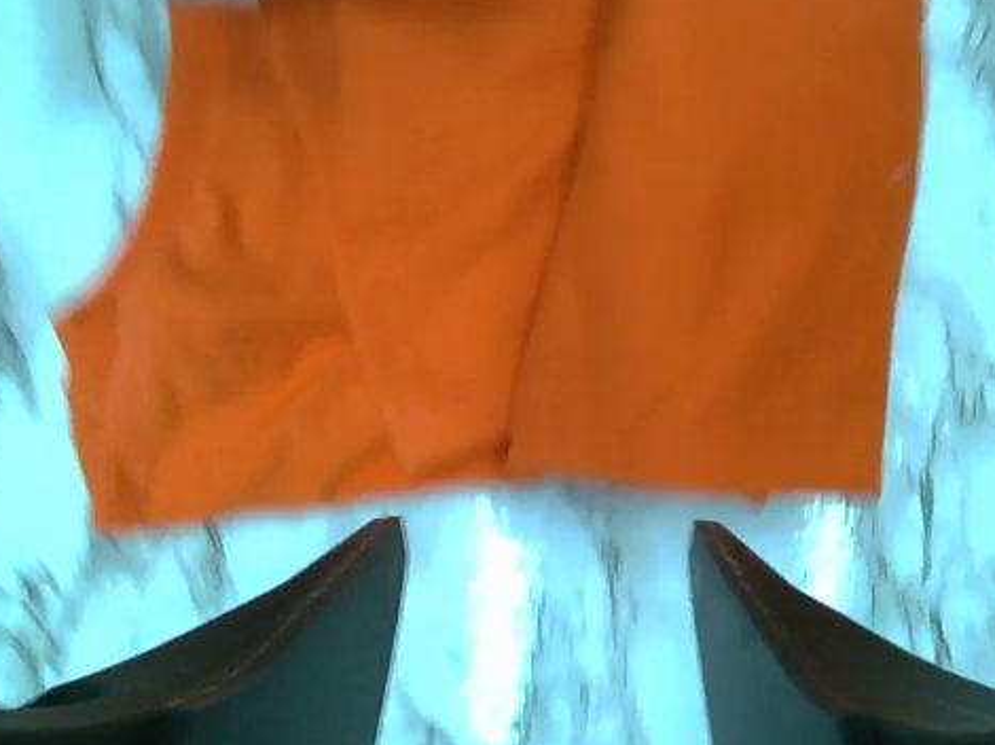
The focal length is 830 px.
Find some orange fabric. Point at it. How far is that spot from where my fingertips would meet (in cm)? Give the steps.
Where the fingertips would meet: at (548, 540), depth ≈ 14.9 cm
Orange fabric: at (528, 197), depth ≈ 23.3 cm
Ahead = object depth − fingertip depth = 23.3 − 14.9 = 8.4 cm
Right of the fingertips ≈ -0.9 cm
Down from the fingertips ≈ -8.5 cm
Distance = √(ahead² + right² + down²) = √(8.4² + (-0.9)² + (-8.5)²) = 12.0 cm
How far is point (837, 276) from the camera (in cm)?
20.6
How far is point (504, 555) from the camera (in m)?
0.255
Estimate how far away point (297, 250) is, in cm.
23.8
